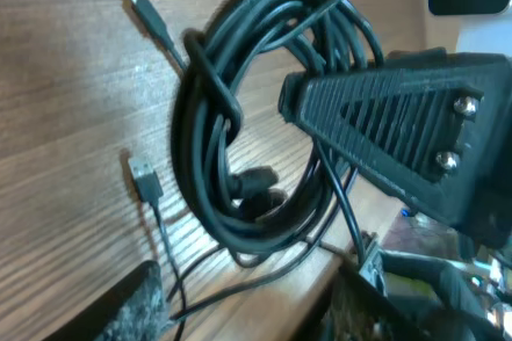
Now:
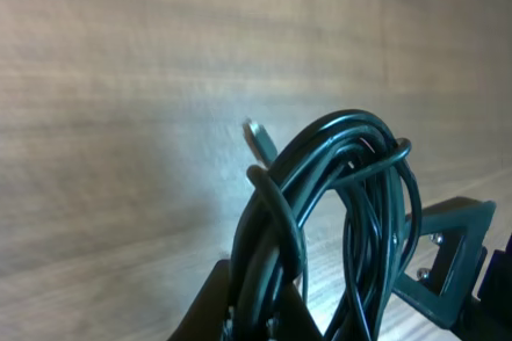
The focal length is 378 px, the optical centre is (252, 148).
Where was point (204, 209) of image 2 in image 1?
[90, 106]
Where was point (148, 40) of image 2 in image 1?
out of view
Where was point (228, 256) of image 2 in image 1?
[129, 154]
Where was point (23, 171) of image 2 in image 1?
out of view
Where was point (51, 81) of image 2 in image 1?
out of view
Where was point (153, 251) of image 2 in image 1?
[37, 161]
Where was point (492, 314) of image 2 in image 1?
moved
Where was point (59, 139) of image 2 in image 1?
out of view
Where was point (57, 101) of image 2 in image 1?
out of view
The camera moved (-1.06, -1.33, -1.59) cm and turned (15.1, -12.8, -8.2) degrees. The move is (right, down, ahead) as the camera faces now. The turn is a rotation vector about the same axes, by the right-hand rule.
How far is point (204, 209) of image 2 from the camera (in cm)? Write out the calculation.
Same point in image 1: (90, 106)
Lens distortion: small
Corrected for the turn = (90, 106) rotated by (-15.1, 12.8, 8.2) degrees = (183, 190)
Disparity in x = 183 - 204 = -21 px
Pixels from centre = 183 - 252 = -69 px
Depth = (focal length * move right - pixels from centre * move ahead) / disparity = (378 * (-1.06) - (-69) * (-1.59)) / (-21) = (-400.68 - 109.71) / (-21) = -510.39 / (-21) = 24.3 cm
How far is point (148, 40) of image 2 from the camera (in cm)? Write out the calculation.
Same point in image 1: out of view, so can't triangulate
Depth ~ 21.6 cm
